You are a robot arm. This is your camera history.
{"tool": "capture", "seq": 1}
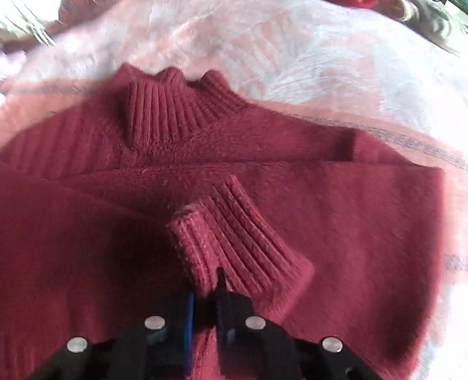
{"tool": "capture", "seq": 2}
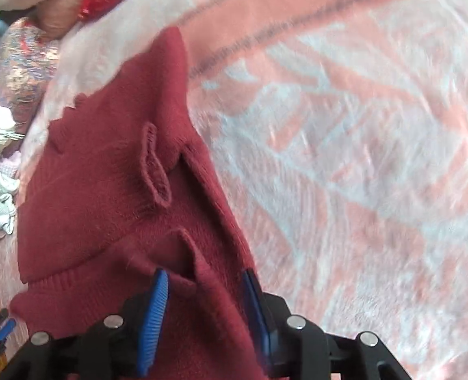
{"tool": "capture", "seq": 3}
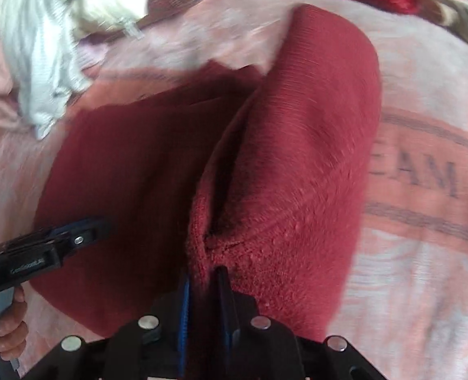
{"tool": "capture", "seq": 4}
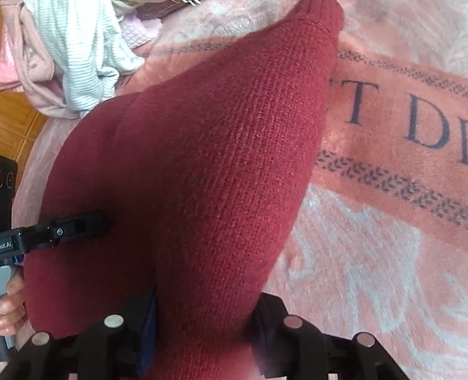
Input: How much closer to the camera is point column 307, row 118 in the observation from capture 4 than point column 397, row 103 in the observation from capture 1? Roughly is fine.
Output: 10 centimeters
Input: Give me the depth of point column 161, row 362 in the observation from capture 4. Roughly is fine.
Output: approximately 8 centimeters
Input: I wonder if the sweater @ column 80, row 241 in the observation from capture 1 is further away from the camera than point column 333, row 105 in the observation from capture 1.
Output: nope
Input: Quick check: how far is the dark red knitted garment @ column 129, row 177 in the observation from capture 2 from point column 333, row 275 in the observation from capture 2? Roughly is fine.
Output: approximately 20 centimeters
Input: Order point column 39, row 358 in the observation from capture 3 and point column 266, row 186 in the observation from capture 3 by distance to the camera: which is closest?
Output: point column 266, row 186 in the observation from capture 3
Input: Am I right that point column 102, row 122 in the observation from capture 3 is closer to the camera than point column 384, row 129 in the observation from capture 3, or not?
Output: nope
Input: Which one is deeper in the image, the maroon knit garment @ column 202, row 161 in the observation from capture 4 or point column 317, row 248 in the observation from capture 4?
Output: point column 317, row 248 in the observation from capture 4
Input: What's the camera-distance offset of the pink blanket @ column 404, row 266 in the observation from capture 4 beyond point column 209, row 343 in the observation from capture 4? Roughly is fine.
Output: approximately 3 centimeters
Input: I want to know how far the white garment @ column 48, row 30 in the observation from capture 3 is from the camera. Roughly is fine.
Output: approximately 25 centimeters
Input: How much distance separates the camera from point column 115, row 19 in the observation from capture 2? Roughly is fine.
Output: approximately 40 centimeters
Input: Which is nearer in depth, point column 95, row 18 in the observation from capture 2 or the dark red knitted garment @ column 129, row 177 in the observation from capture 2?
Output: the dark red knitted garment @ column 129, row 177 in the observation from capture 2
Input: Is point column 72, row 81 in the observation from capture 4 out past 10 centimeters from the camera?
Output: yep
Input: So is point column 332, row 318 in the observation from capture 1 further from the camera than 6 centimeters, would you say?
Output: yep
